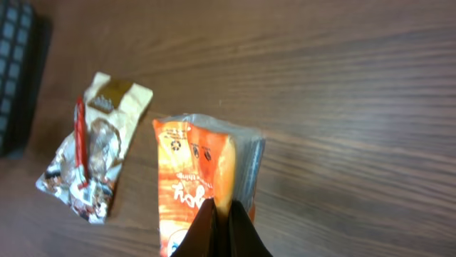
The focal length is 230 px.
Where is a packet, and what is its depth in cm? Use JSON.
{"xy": [116, 101], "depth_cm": 36.6}
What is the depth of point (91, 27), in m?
0.464
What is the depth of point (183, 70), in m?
0.342
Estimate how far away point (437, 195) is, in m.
0.199
